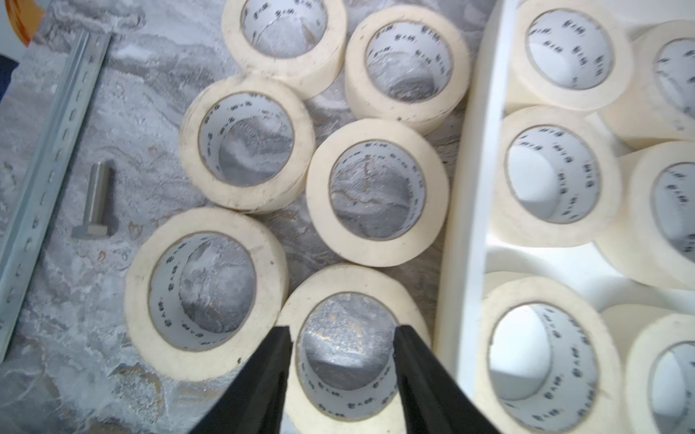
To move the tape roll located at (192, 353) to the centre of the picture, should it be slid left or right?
right
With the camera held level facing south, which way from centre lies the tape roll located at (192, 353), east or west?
east
